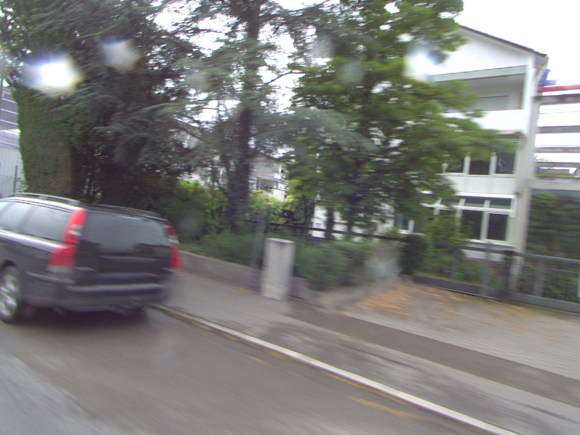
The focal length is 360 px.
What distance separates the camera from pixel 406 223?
18919 mm

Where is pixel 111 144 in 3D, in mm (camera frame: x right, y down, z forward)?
(-5031, -1983, 10295)

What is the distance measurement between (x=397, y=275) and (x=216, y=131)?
22.7ft

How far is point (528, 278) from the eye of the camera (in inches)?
432

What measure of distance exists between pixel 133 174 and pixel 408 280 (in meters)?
9.71

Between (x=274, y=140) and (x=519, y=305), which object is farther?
(x=519, y=305)

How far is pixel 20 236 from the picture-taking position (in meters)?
4.37

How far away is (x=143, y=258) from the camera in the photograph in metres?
4.56

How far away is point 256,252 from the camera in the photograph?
7.25m

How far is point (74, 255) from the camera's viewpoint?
3955 mm

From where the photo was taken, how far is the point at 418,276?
39.7 feet

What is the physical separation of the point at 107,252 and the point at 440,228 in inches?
506

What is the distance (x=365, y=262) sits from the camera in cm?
732

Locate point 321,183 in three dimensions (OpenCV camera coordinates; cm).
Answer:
(88, -90, 980)

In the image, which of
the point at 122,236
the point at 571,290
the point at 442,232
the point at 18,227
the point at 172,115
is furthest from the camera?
the point at 442,232

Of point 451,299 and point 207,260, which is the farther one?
point 451,299

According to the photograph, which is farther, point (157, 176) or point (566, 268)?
point (157, 176)

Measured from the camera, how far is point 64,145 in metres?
10.8

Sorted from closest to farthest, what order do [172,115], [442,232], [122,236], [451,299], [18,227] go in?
[18,227] → [122,236] → [172,115] → [451,299] → [442,232]

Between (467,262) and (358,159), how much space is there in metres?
5.40

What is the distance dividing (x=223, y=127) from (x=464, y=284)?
8306 mm

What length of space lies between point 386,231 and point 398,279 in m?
8.71

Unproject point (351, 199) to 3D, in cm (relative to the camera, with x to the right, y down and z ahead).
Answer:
(183, -52, 1068)
